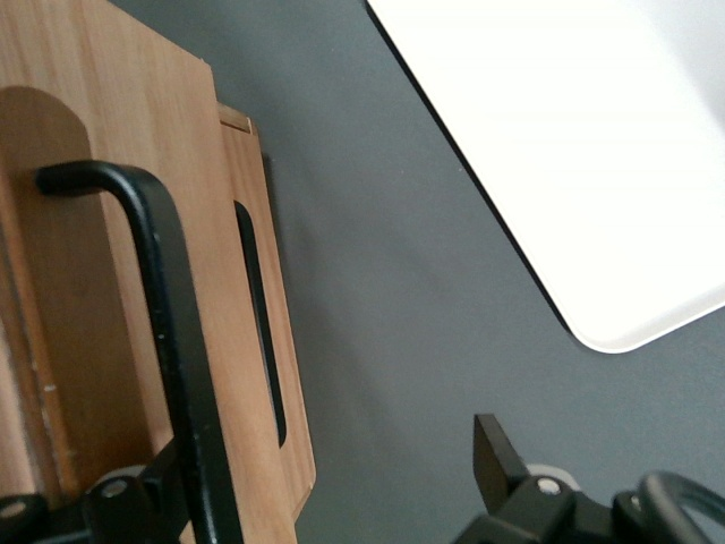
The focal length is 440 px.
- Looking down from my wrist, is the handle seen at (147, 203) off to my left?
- Yes.
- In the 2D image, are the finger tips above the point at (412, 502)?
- Yes.
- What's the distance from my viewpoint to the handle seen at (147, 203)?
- Maybe 4.3 inches.
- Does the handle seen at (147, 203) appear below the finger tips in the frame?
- No.
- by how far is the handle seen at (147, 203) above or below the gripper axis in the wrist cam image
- Around 3.0 inches up, I think.
